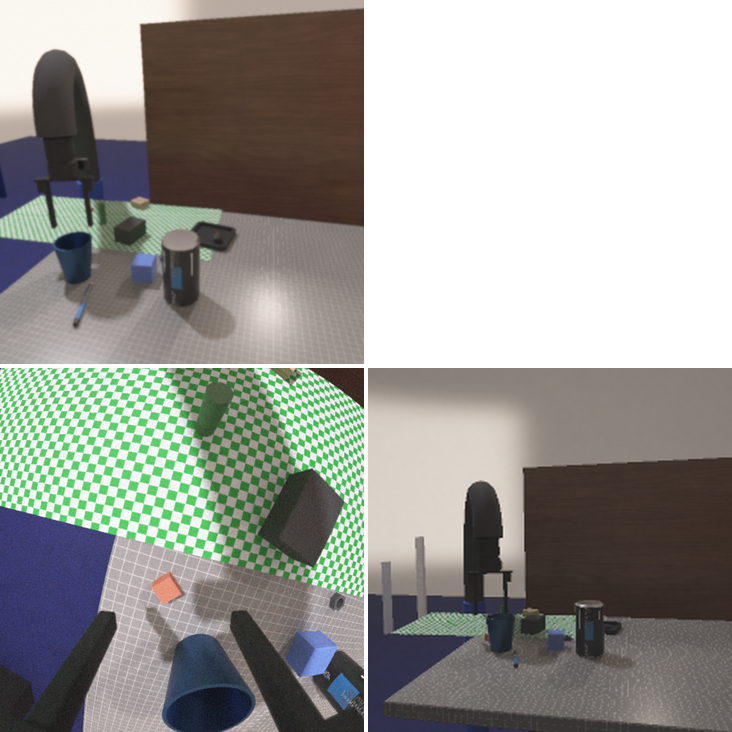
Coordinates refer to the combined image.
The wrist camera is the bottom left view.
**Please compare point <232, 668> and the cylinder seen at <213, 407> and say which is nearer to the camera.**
the cylinder seen at <213, 407>

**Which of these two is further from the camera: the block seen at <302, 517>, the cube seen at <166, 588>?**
the cube

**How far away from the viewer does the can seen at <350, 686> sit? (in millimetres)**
152 mm

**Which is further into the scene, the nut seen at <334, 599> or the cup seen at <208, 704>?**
the nut

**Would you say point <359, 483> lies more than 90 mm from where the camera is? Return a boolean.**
true

